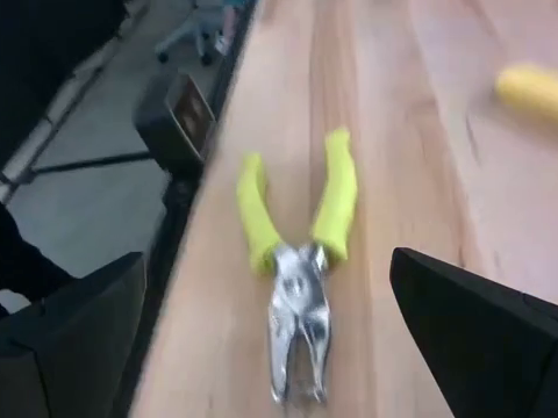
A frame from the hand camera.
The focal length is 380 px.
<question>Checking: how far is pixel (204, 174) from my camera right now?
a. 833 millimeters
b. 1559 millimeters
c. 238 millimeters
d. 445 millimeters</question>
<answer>c</answer>
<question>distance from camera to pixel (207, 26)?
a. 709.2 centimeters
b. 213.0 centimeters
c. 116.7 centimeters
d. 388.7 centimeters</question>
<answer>b</answer>
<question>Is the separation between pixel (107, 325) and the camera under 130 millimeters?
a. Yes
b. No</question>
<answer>a</answer>
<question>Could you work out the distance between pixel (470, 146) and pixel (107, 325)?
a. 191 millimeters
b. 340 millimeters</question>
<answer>a</answer>
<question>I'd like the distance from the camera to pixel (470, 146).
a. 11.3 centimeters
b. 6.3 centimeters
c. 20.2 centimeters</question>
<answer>c</answer>
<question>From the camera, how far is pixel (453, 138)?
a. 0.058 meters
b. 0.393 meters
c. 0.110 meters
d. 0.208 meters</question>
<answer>d</answer>
